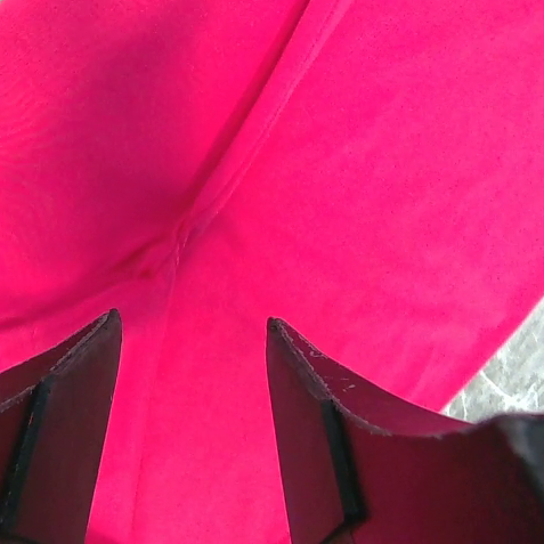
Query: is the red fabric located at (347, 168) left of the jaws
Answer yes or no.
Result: No.
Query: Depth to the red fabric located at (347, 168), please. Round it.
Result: 22 centimetres.
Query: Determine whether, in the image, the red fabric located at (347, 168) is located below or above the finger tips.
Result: Above.
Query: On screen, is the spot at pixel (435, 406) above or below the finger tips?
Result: Below.
